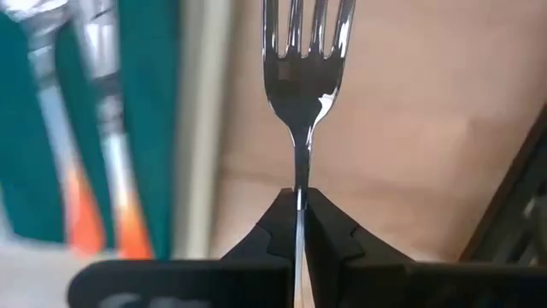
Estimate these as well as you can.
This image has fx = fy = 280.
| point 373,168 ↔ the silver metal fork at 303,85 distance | 8.5 cm |
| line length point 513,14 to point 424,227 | 11.8 cm |
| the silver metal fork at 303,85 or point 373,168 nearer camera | the silver metal fork at 303,85 |
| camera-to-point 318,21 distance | 9.0 cm |
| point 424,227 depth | 16.9 cm |
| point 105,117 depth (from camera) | 14.9 cm |
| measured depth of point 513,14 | 12.4 cm |
